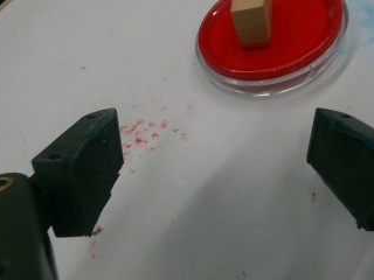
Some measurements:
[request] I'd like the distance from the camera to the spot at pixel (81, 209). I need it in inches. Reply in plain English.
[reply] The camera is separated from the spot at pixel (81, 209) by 2.9 inches.
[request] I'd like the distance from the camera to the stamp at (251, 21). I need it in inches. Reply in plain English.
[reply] The camera is separated from the stamp at (251, 21) by 4.5 inches.
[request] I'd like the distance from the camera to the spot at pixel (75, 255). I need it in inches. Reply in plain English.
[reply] The camera is separated from the spot at pixel (75, 255) by 5.1 inches.
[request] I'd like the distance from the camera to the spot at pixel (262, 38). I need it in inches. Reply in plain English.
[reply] The camera is separated from the spot at pixel (262, 38) by 4.8 inches.
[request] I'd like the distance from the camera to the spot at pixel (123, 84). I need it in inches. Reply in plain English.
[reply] The camera is separated from the spot at pixel (123, 84) by 7.0 inches.
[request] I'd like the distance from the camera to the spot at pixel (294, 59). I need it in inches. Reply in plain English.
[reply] The camera is separated from the spot at pixel (294, 59) by 4.5 inches.
